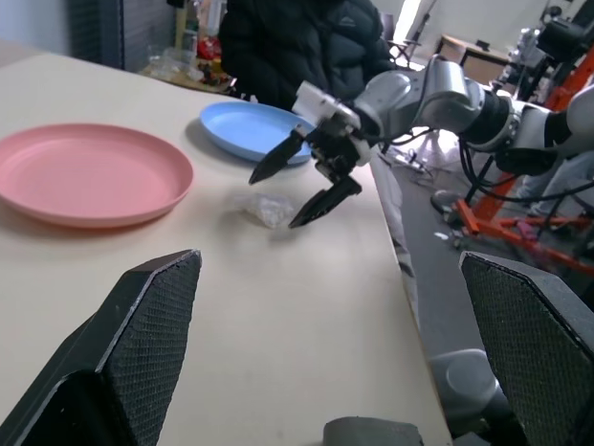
Need depth of the dark-jacketed person seen at (306, 42) from the camera. Report lengths in cm.
97.1
As seen in the photo, which lies farther from the camera: the surface at (120, 41) or the surface at (127, 192)?
surface at (120, 41)
What is the depth value of the surface at (500, 112), in cm?
41.5
